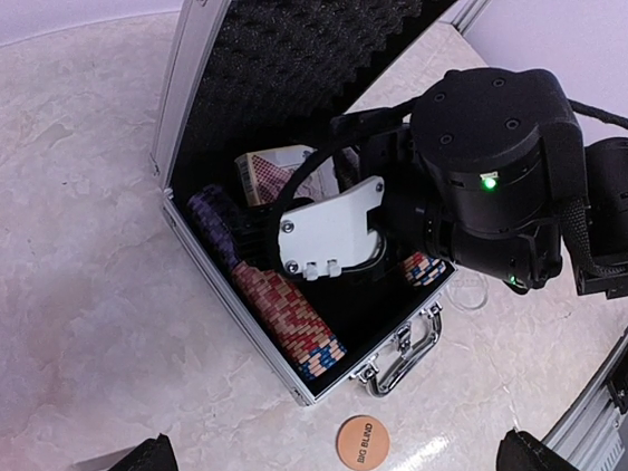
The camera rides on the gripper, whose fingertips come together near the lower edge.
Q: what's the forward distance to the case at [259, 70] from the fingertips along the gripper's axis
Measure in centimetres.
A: 20.6 cm ahead.
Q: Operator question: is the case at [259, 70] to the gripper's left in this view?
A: yes
